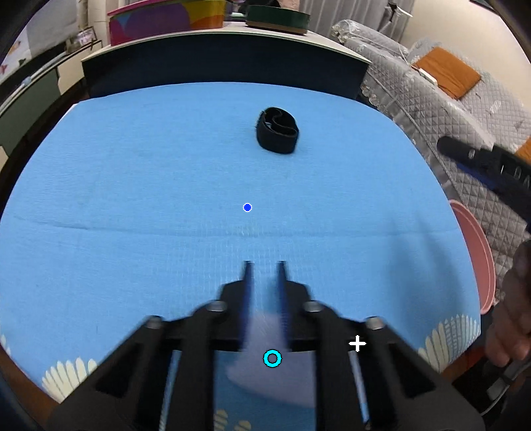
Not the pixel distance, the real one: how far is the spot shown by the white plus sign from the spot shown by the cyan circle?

2.7 in

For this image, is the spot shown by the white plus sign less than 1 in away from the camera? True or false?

False

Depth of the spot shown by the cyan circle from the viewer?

4.2 in

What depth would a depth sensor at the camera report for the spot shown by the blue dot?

6.7 in

